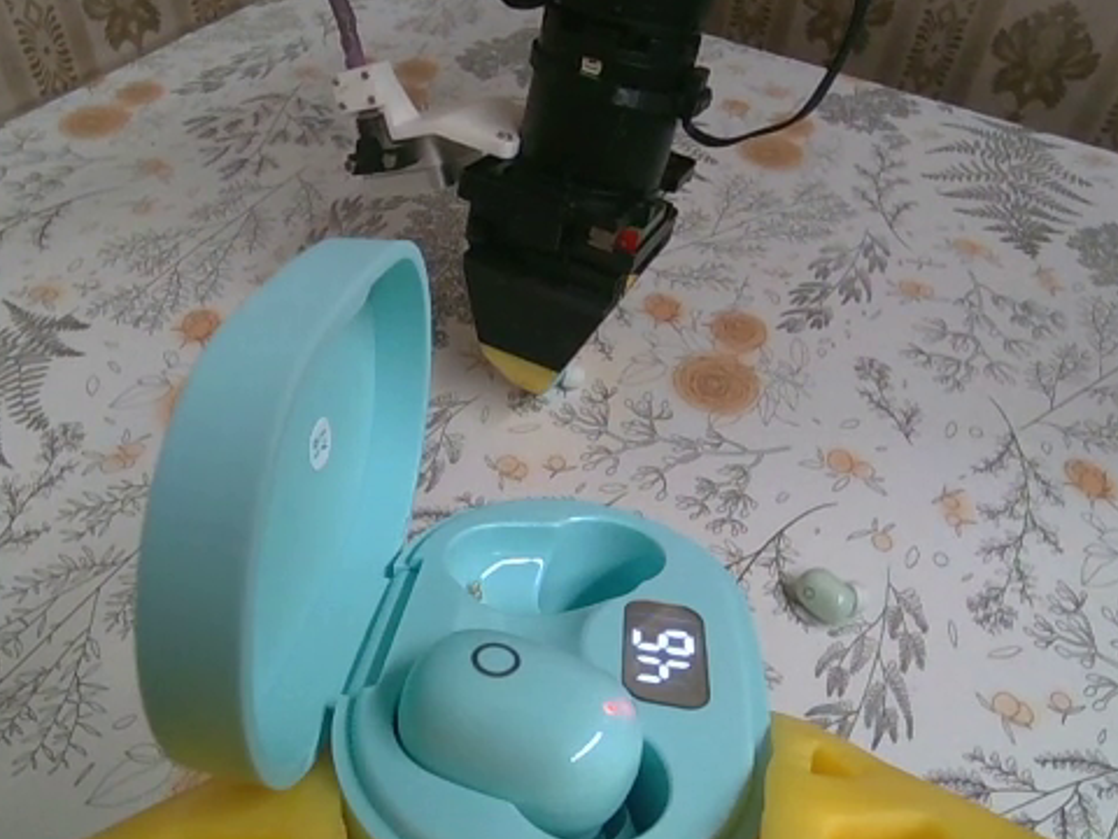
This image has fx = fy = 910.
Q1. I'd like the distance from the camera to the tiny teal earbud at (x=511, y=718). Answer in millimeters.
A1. 72 mm

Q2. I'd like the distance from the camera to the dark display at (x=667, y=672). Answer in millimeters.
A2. 87 mm

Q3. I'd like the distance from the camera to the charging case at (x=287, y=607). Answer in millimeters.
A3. 82 mm

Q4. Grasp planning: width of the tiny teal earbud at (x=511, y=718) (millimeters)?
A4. 13 mm

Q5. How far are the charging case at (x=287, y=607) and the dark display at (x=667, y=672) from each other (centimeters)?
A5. 4 cm

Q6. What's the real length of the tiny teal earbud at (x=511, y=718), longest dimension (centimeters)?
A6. 2 cm

